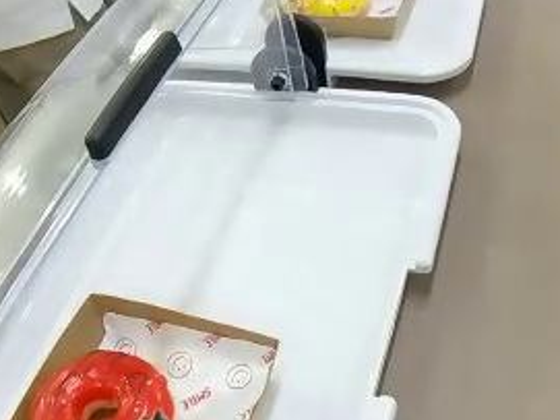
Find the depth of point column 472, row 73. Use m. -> 0.659
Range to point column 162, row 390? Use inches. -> 17.3
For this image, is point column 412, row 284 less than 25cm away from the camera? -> Nope
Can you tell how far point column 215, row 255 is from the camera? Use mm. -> 543
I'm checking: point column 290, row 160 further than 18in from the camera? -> Yep
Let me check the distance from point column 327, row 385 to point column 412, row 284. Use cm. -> 9.9
